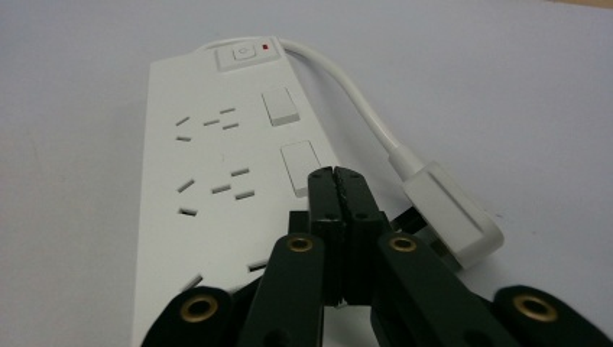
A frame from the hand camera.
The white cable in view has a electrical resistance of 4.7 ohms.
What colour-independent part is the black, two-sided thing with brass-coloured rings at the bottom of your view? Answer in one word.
Gripper
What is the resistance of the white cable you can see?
4.7 ohms
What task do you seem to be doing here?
Handling a plug
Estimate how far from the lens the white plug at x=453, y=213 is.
10.4cm
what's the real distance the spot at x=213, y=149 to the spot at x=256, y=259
6.0cm
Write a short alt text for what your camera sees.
A black gripper reaches over a white power strip with a plug and cord beside it on a pale surface.
